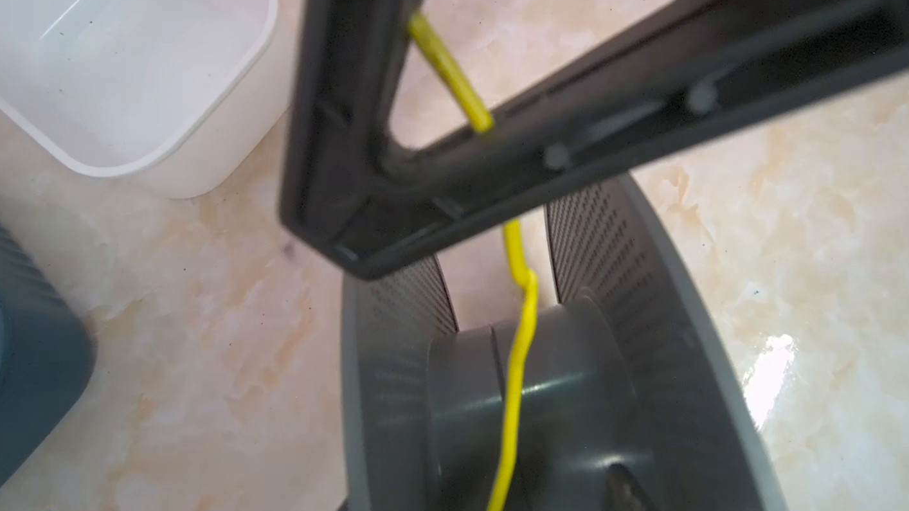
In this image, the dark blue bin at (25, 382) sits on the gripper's left.
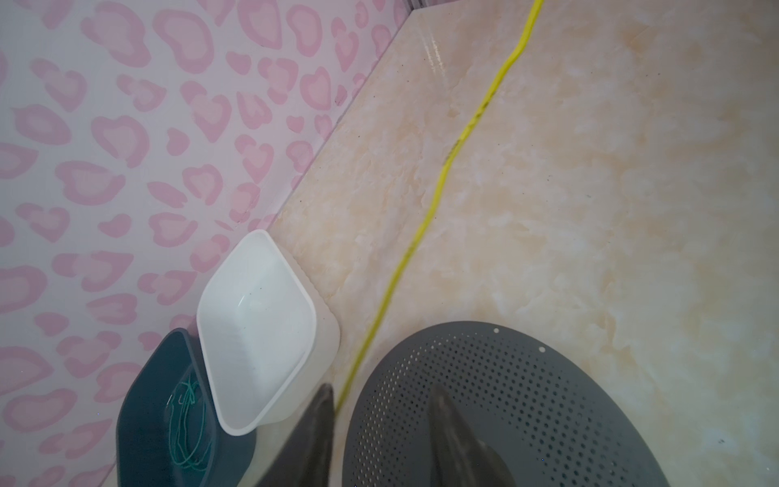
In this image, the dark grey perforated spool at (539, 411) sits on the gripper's right.
